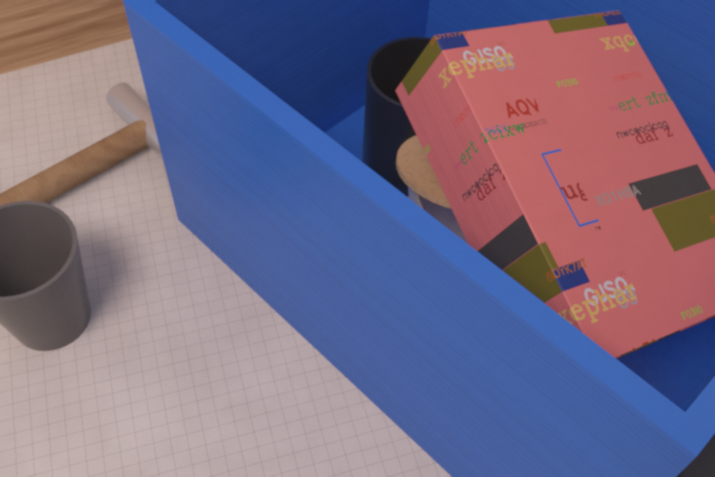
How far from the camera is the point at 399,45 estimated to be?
25.31 inches

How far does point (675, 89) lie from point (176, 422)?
0.431 meters

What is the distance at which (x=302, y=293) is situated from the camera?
1.794 ft

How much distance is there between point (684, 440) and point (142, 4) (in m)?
0.382

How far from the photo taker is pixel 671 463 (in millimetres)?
340

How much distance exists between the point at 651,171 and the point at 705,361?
199mm

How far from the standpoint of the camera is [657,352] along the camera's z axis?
59.8cm

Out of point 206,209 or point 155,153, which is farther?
point 155,153

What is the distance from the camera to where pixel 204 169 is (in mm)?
549

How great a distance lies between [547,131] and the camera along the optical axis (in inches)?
17.95

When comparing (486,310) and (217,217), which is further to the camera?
(217,217)

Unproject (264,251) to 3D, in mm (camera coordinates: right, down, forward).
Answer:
(-65, 9, 555)

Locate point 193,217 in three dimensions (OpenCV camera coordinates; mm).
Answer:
(-130, -17, 628)

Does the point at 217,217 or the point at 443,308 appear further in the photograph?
the point at 217,217

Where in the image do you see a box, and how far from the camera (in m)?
(572,172), 0.450 m

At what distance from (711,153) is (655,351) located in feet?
0.503

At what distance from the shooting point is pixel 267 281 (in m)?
0.587

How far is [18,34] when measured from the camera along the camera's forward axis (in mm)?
735
